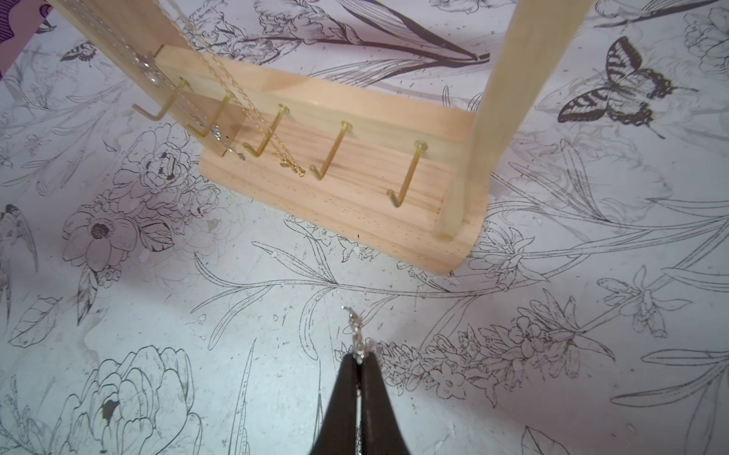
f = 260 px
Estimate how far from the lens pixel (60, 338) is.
23.0 cm.

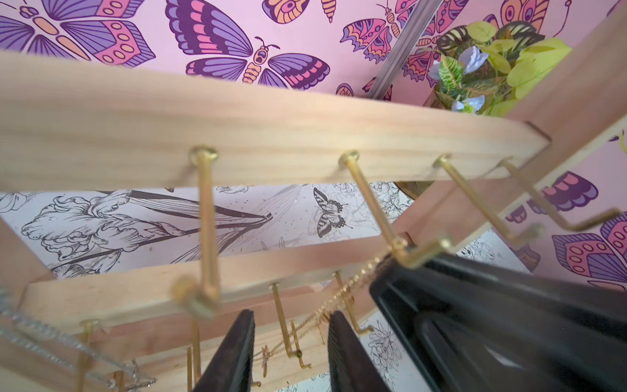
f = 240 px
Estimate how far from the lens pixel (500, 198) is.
12.9 cm.

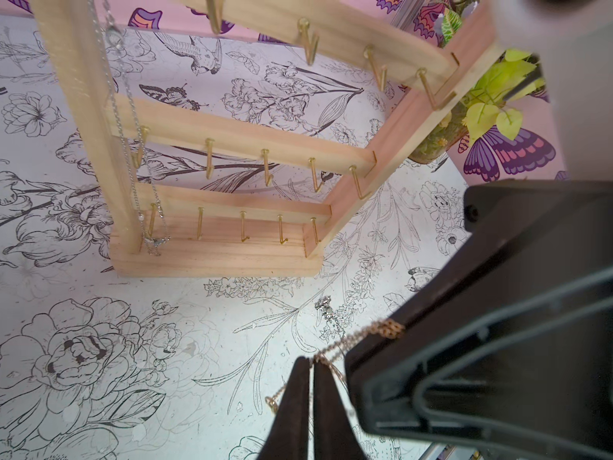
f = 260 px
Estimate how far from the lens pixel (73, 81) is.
13.0 cm.

